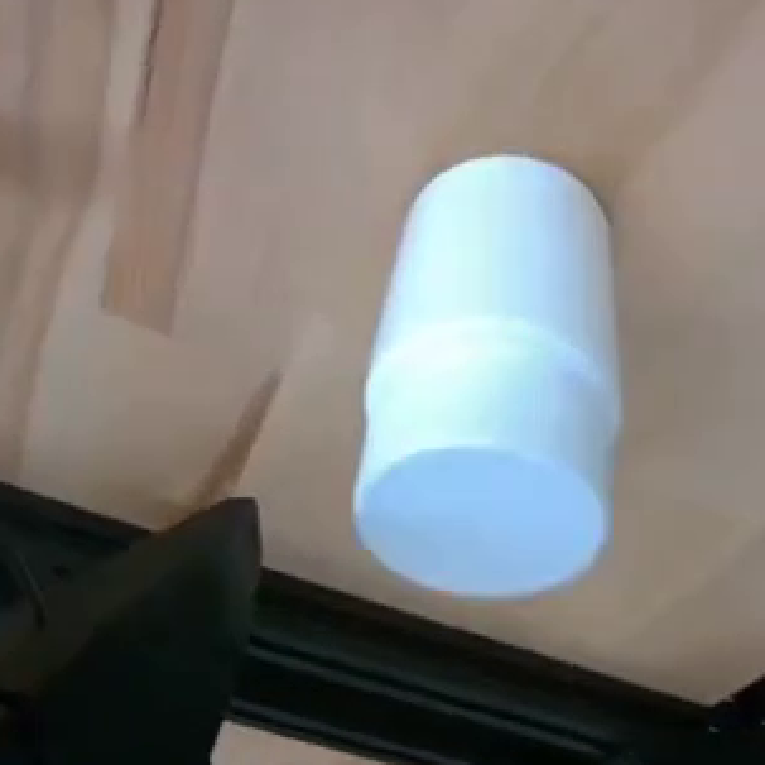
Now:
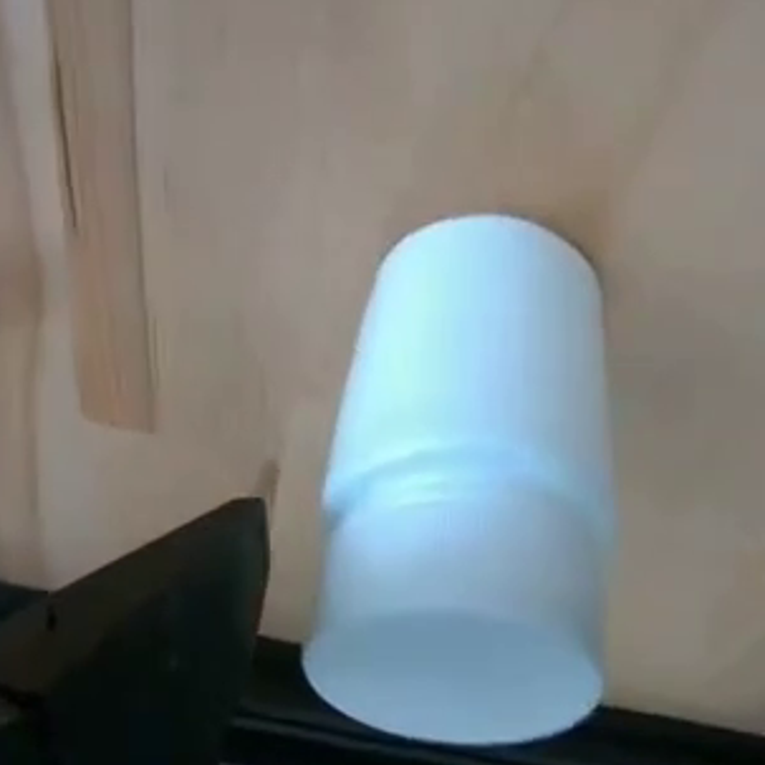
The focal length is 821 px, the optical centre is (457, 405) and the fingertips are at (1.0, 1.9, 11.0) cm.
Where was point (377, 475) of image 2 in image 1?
[423, 349]
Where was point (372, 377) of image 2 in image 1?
[415, 278]
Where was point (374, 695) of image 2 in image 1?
[409, 541]
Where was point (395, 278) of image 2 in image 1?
[436, 200]
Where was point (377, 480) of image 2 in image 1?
[423, 353]
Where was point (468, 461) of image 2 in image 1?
[509, 342]
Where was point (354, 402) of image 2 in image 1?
[399, 296]
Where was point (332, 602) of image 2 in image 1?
[374, 449]
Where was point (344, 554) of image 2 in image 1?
[390, 413]
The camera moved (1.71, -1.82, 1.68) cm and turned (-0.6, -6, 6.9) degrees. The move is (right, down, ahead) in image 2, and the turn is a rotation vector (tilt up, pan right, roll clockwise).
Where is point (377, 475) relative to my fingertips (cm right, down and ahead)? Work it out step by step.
Match in image 1: (423, 349)
Lens distortion: small
With the camera's turn undone = (423, 349) rotated by (0.6, 6, -6.9) degrees = (502, 340)
Disparity in y = 340 - 475 = -135 px
Pixels from centre = 340 - 405 = -65 px
Depth = (focal length · move down - pixels from centre · move ahead) / disparity = (821 · (-1.82) - (-65) · 1.68) / (-135) = (-1494.22 - (-109.2)) / (-135) = -1385.02 / (-135) = 10.3 cm
Right of the camera = (x - centre x) · depth / focal length = (377 - 457) · 10.3 / 821 = -1.0 cm
Down from the camera = (y - centre y) · depth / focal length = (475 - 405) · 10.3 / 821 = 0.9 cm
Offset = (right, down, depth) - fingertips = (-1.0, 0.9, 10.3) - (1.0, 1.9, 11.0) = (-2.0, -1.0, -0.7) cm
Between the fingers? maybe
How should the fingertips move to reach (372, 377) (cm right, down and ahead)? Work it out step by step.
Match in image 1: (415, 278)
Lens distortion: small
With the camera's turn undone = (415, 278) rotated by (0.6, 6, -6.9) degrees = (485, 270)
Disparity in x = 485 - 372 = 113 px
Pixels from centre = 485 - 457 = 28 px
Depth = (focal length · move right - pixels from centre · move ahead) / disparity = (821 · 1.71 - 28 · 1.68) / 113 = (1403.91 - 47.04) / 113 = 1356.87 / 113 = 12.0 cm
Right of the camera = (x - centre x) · depth / focal length = (372 - 457) · 12.0 / 821 = -1.2 cm
Down from the camera = (y - centre y) · depth / focal length = (377 - 405) · 12.0 / 821 = -0.4 cm
Offset = (right, down, depth) - fingertips = (-1.2, -0.4, 12.0) - (1.0, 1.9, 11.0) = (-2.2, -2.3, 1.0) cm
Between the fingers? no
